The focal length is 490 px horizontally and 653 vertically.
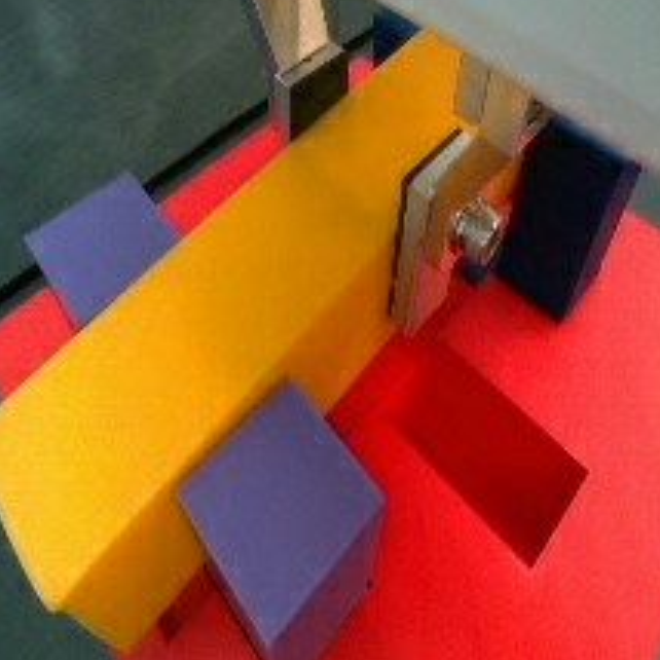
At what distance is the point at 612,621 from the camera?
0.129 m

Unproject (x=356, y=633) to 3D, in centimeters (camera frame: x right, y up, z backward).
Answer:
(0.7, -6.3, -13.2)

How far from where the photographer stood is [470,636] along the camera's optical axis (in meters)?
0.130

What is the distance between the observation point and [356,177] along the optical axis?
12.7 centimetres

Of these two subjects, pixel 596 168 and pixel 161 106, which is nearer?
pixel 596 168

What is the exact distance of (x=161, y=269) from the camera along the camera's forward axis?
112 mm

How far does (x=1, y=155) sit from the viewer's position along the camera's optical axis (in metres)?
0.287

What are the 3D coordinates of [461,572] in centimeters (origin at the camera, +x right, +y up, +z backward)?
(3.8, -5.3, -13.9)

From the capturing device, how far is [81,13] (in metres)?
0.310

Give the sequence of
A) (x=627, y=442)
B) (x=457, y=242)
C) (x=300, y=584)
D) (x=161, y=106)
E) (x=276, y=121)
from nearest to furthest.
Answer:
(x=300, y=584) < (x=457, y=242) < (x=276, y=121) < (x=627, y=442) < (x=161, y=106)

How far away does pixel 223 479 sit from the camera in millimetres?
95

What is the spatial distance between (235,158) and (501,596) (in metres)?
0.192

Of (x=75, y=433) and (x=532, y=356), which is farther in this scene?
(x=532, y=356)

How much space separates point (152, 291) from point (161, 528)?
4.0 cm

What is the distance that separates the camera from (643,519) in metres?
0.143

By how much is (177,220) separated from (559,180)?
0.162 metres

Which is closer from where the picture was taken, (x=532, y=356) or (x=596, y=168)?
(x=596, y=168)

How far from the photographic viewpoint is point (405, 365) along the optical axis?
19.1 cm

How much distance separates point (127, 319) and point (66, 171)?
0.242m

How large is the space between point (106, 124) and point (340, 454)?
0.943 ft

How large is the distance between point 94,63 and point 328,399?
0.277 m

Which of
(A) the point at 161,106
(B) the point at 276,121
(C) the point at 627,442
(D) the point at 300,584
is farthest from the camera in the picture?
(A) the point at 161,106

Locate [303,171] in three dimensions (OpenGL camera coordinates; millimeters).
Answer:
(-7, 31, -128)
